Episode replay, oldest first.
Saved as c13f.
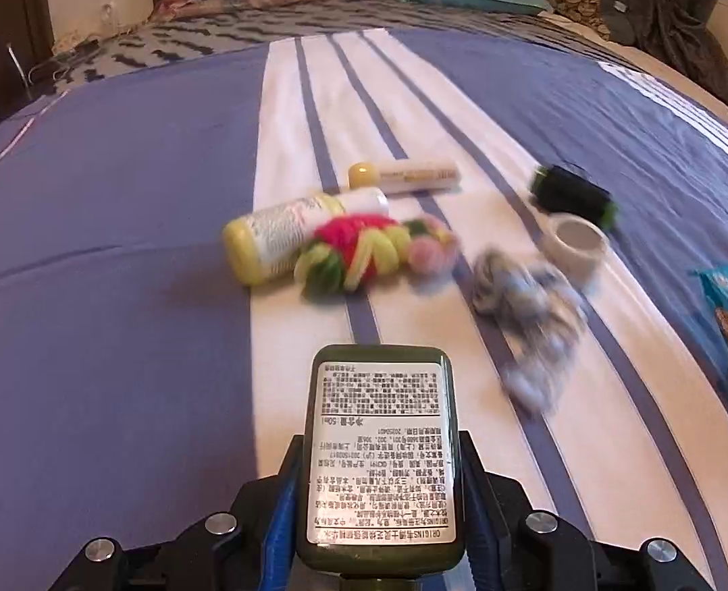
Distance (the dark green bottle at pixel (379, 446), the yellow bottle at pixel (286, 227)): 11.1 centimeters.
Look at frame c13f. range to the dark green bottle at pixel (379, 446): 9.5 centimeters.
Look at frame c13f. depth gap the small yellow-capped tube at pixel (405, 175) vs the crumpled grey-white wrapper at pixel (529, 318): 7.5 centimeters.
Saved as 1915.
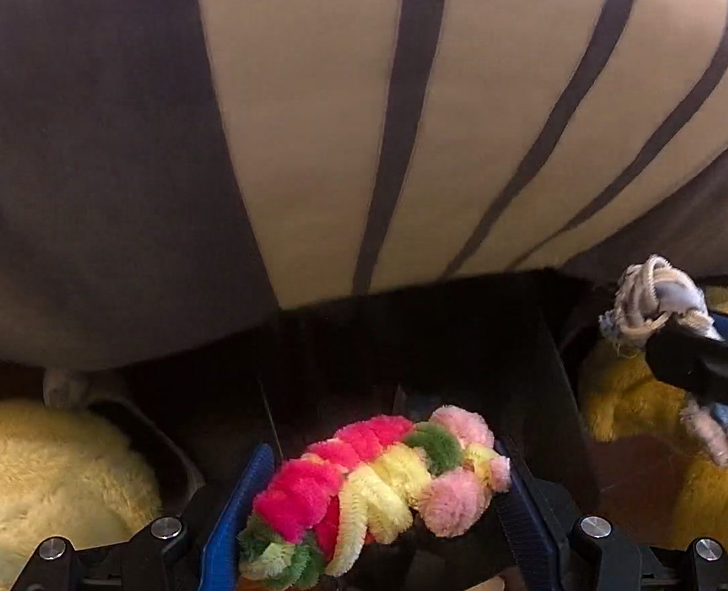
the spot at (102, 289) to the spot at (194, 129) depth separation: 5.4 centimeters.
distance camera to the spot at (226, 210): 12.7 centimeters.
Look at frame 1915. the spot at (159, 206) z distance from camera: 11.5 centimeters.
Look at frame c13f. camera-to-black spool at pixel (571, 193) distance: 21.2 centimeters.
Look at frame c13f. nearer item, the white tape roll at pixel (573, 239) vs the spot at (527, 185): The white tape roll at pixel (573, 239).
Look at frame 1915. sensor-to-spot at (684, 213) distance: 17.8 centimeters.
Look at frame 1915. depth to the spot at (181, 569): 6.2 centimeters.
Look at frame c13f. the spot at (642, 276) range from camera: 19.4 centimeters.
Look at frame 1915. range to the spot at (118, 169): 9.7 centimeters.
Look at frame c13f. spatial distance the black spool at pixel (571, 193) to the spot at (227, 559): 23.3 centimeters.
